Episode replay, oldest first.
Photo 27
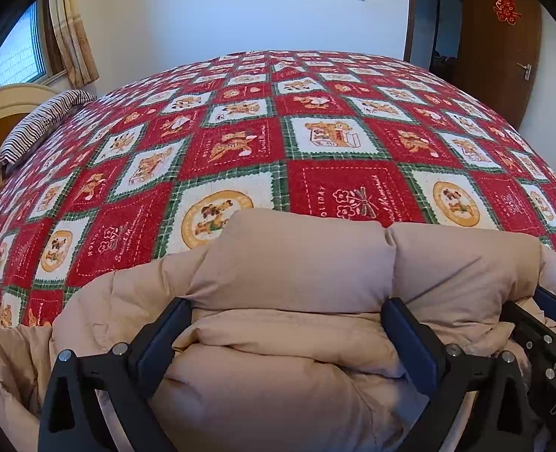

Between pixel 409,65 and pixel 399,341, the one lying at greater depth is pixel 409,65.
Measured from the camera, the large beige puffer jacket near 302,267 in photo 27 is 9.3 centimetres away.
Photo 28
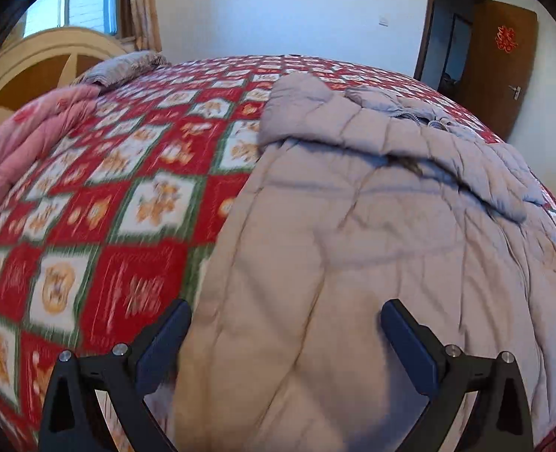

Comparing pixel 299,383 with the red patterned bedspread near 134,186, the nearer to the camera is pixel 299,383.
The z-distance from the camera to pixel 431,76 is 277.5 centimetres.
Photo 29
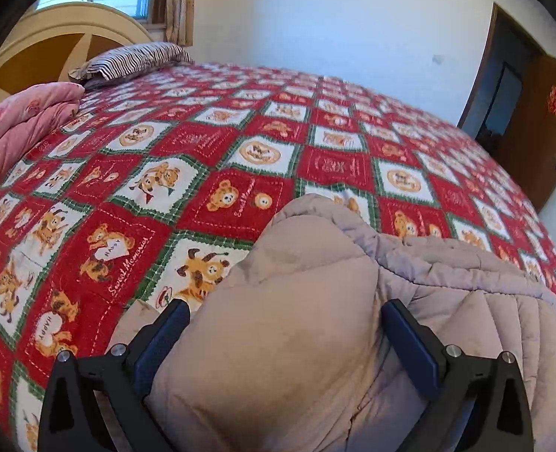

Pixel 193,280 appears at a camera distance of 14.9 centimetres.
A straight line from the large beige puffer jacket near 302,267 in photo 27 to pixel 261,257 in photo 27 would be 1.8 centimetres long.
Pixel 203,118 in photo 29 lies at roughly 32.4 centimetres from the camera.
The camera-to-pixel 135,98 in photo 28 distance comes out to 50.4 centimetres.
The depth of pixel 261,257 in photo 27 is 9.5 centimetres.
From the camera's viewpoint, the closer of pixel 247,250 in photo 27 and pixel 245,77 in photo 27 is pixel 247,250 in photo 27.
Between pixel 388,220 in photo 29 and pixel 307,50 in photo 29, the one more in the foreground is pixel 388,220 in photo 29.
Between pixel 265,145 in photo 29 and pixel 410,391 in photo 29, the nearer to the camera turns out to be pixel 410,391 in photo 29.
